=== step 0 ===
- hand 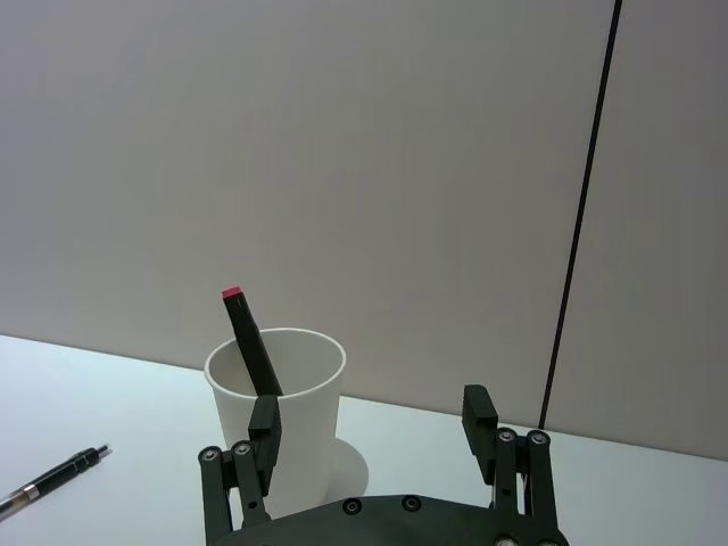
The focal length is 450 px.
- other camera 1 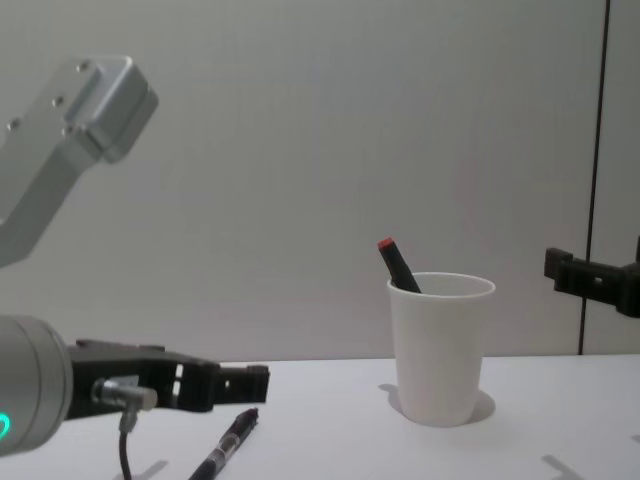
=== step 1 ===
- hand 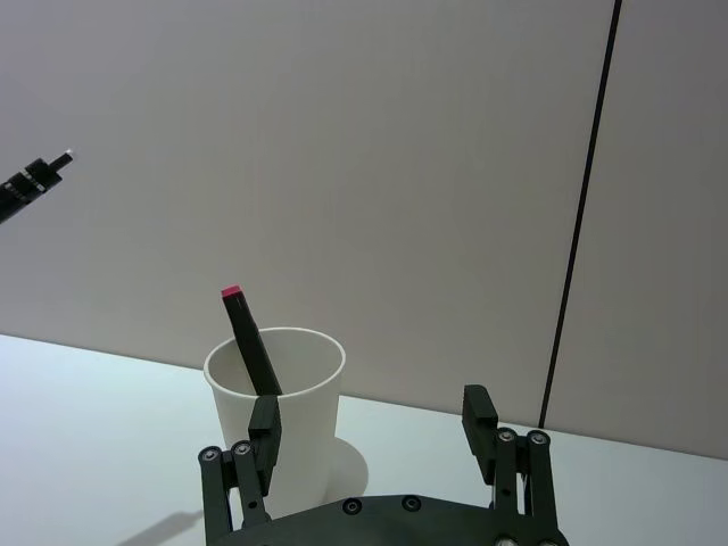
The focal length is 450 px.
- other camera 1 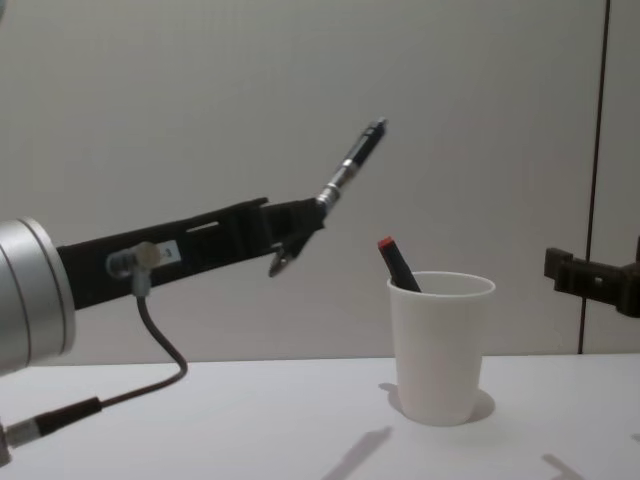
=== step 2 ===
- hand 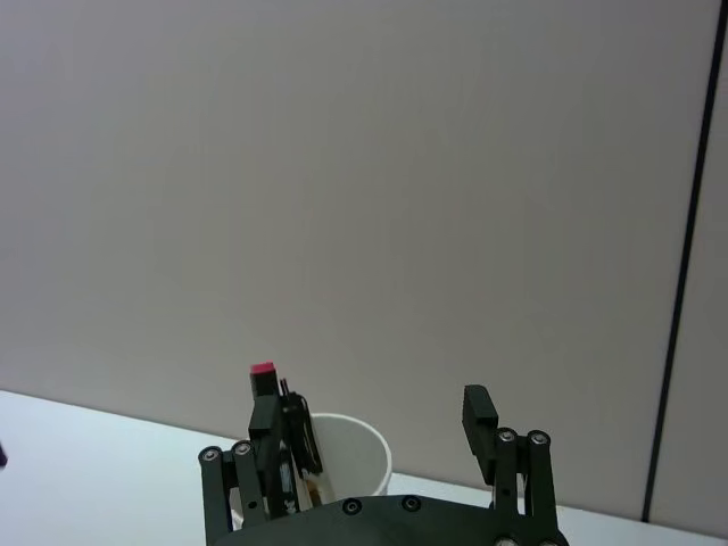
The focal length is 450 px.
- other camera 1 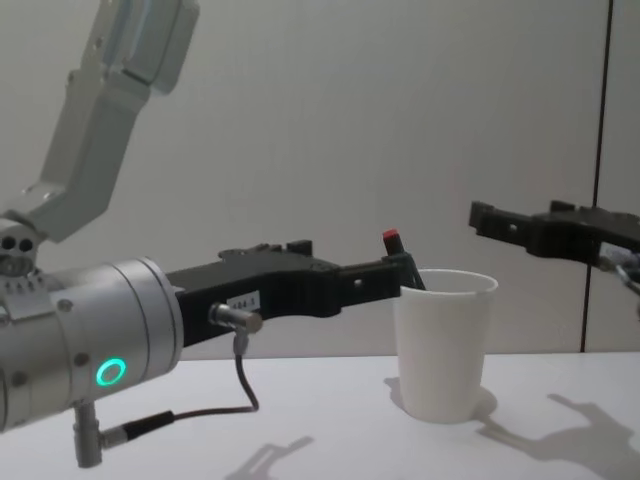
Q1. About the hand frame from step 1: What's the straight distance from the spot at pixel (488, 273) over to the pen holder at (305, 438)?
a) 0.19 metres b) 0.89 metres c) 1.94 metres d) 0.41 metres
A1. a)

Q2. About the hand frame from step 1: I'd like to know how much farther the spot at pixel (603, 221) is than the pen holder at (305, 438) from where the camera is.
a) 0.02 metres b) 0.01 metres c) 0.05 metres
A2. c)

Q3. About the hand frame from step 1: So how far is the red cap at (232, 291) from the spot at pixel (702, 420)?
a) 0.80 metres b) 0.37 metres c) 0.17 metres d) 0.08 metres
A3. b)

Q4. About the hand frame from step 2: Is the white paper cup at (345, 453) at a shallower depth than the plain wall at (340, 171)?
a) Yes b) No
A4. a)

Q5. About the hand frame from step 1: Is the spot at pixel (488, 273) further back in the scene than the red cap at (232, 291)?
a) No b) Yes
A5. b)

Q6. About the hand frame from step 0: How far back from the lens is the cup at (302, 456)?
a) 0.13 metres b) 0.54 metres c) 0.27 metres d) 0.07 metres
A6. c)

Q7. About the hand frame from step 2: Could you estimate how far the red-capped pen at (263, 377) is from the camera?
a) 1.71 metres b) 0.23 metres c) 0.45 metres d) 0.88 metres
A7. b)

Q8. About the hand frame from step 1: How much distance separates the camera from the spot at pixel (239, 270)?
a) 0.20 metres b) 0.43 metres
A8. b)

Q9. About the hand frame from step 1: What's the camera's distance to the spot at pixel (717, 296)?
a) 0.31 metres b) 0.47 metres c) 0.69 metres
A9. a)

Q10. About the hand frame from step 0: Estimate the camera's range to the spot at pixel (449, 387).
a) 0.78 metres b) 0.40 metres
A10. b)

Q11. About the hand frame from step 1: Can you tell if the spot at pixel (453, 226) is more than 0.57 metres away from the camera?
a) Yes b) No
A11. b)

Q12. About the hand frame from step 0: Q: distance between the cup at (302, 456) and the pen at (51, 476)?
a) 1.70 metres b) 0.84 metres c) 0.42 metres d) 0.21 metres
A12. d)

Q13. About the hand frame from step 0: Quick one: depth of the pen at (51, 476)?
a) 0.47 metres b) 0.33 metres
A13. b)

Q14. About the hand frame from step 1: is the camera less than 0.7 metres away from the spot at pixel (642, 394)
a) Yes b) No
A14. a)

